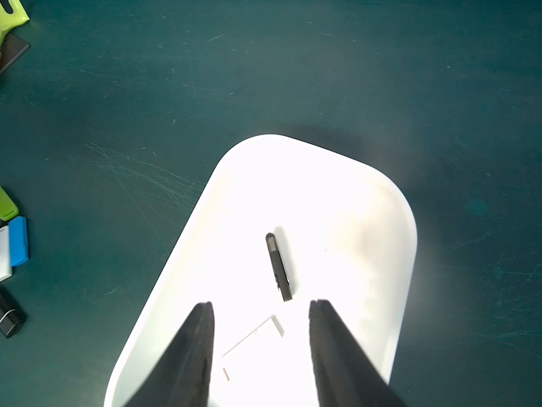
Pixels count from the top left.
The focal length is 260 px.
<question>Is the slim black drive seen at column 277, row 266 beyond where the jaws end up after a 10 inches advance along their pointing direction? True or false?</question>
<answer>false</answer>
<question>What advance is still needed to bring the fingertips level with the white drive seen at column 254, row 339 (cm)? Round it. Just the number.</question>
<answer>9</answer>
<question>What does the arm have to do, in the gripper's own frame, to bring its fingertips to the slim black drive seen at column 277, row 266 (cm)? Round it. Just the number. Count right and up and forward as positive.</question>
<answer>+2, -10, +12</answer>
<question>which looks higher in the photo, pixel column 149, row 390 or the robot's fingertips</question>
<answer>the robot's fingertips</answer>
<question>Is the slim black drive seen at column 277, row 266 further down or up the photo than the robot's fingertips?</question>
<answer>up</answer>
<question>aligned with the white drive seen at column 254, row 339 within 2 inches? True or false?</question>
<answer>false</answer>
